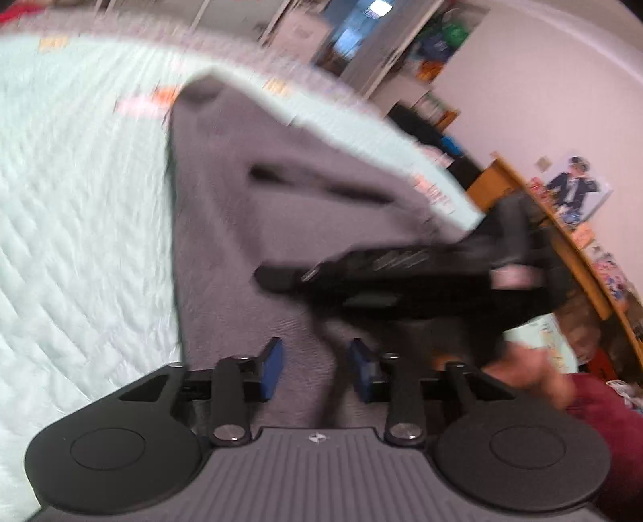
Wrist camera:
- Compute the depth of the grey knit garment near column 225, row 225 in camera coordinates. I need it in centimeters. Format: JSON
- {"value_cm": 19.3}
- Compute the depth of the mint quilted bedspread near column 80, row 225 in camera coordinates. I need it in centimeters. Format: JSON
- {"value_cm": 14.5}
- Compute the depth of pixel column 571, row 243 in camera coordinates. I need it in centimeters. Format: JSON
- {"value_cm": 96.6}
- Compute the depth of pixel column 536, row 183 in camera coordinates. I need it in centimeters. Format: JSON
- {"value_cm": 135.4}
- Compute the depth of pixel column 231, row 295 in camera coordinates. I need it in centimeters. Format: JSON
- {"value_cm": 16.2}
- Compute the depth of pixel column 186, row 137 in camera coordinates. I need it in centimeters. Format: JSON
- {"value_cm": 24.0}
